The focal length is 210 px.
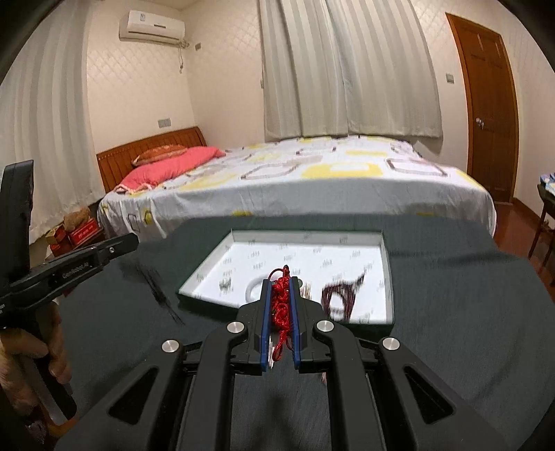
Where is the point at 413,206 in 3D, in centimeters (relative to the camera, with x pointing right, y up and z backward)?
(37.3, 7.5, -51.0)

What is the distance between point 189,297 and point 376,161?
0.770m

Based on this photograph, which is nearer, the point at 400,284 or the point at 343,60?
the point at 400,284

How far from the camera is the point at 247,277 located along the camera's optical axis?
1.226 feet

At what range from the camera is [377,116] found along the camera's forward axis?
149.7 centimetres

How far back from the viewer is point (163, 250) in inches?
20.59

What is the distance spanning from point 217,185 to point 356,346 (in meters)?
0.793

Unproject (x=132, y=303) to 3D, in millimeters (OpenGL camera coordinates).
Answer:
(-302, -143, -342)

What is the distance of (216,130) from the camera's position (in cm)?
212.6

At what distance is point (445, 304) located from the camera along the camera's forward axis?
0.749ft

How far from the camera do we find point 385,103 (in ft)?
4.619

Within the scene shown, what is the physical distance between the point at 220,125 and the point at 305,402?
8.060 feet

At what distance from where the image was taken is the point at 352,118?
1.605m

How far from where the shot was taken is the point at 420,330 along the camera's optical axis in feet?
0.693

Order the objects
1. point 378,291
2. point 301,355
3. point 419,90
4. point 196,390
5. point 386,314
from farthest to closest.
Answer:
point 419,90
point 378,291
point 386,314
point 301,355
point 196,390

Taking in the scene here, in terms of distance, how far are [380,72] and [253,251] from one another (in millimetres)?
1878

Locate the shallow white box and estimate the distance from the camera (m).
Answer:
(387, 274), 0.292 m

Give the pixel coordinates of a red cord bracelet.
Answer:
(280,305)

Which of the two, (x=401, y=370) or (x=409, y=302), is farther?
(x=409, y=302)
